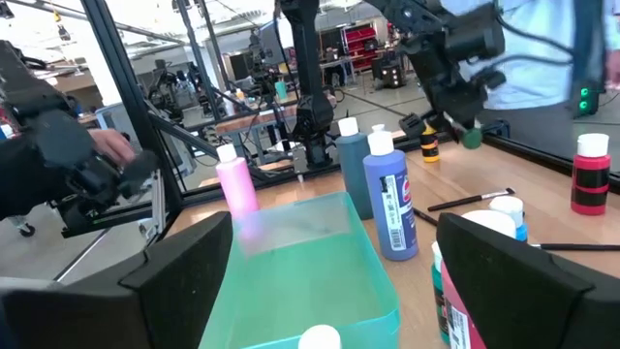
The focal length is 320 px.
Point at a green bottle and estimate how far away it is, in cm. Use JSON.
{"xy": [436, 268], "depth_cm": 25.9}
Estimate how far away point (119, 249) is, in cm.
259.7
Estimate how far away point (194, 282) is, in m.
0.08
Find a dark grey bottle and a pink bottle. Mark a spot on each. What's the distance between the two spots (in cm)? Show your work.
Dark grey bottle: at (352, 142), depth ≈ 47.0 cm
Pink bottle: at (233, 174), depth ≈ 50.0 cm
Offset across the image ≈ 18.9 cm
Depth offset = 50.0 - 47.0 = 3.0 cm
Straight-line distance = √(offset across the image² + depth offset²) = √(18.9² + 3.0²) = 19.1 cm
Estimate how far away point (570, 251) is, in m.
0.35
